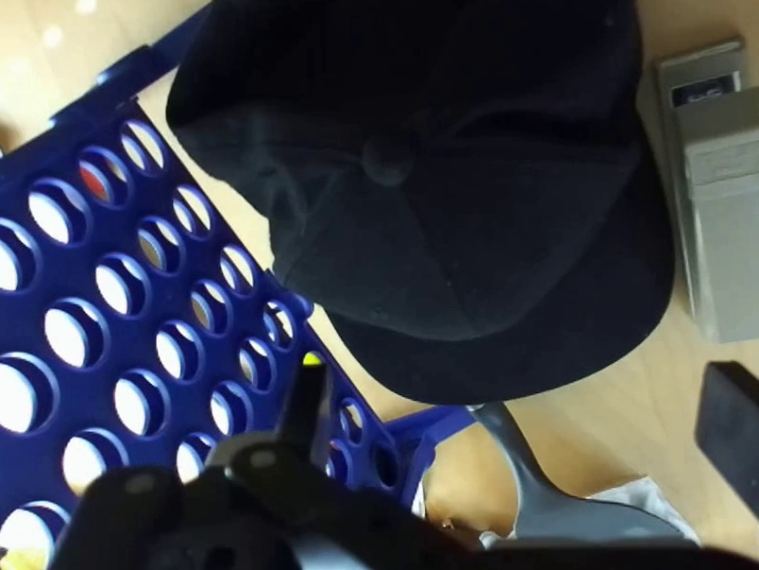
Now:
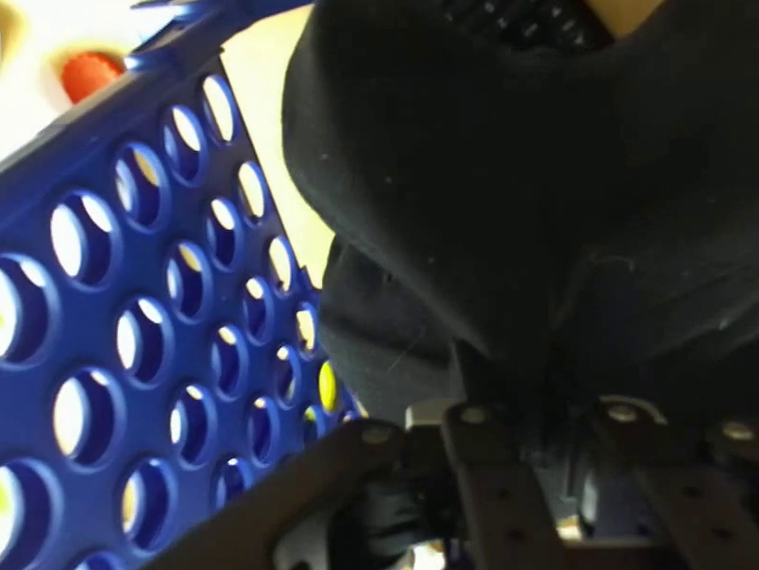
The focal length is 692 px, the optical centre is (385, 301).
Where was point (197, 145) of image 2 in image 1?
[123, 176]
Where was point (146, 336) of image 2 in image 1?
[89, 332]
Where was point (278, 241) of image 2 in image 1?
[232, 250]
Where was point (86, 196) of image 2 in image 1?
[2, 222]
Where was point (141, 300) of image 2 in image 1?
[71, 300]
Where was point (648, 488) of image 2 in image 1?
on the gripper
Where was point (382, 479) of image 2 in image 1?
on the gripper
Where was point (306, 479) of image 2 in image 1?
on the gripper
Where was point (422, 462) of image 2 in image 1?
on the gripper
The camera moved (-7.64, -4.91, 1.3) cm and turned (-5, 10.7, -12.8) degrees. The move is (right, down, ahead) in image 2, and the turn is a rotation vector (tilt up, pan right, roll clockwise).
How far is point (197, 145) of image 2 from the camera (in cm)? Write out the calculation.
Match in image 1: (123, 176)
Lens distortion: small
Without the rotation = (123, 176) rotated by (5, -10.7, 12.8) degrees = (1, 20)
Parallax in x = 1 − 197 = -196 px
Pixels from centre = 1 − 385 = -384 px
Depth = (focal length × move right − pixels from centre × move ahead) / parallax = (692 × (-7.64) − (-384) × 1.3) / (-196) = (-5286.88 − (-499.2)) / (-196) = -4787.68 / (-196) = 24.4 cm
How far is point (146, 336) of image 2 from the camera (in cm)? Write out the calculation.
Match in image 1: (89, 332)
Lens distortion: small
Without the rotation = (89, 332) rotated by (5, -10.7, 12.8) degrees = (-72, 183)
Parallax in x = -72 − 146 = -218 px
Pixels from centre = -72 − 385 = -457 px
Depth = (focal length × move right − pixels from centre × move ahead) / parallax = (692 × (-7.64) − (-457) × 1.3) / (-218) = (-5286.88 − (-594.1)) / (-218) = -4692.78 / (-218) = 21.5 cm
